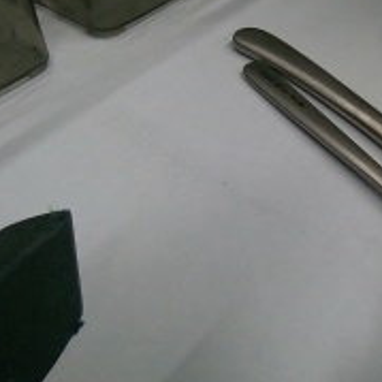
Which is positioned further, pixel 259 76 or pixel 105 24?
pixel 105 24

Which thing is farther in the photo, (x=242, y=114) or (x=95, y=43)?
(x=95, y=43)

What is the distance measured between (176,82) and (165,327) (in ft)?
0.369

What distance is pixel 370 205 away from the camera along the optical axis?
0.156 metres

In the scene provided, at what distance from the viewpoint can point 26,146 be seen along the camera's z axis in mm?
181

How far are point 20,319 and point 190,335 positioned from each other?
0.065 metres

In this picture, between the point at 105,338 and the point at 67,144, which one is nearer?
the point at 105,338

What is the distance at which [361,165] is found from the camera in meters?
0.162

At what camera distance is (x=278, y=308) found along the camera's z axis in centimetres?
13.2

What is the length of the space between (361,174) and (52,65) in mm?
141

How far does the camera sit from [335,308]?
0.131 meters

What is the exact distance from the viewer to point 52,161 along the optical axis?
0.175 m

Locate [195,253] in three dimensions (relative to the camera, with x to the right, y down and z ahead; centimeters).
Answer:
(0.2, 1.9, 14.7)

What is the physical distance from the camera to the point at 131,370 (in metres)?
0.124

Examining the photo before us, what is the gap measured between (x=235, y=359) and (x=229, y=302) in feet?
0.057

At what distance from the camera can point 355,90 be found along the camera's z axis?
0.650 ft

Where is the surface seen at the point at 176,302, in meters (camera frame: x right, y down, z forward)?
(-0.004, 0.032, 0.136)
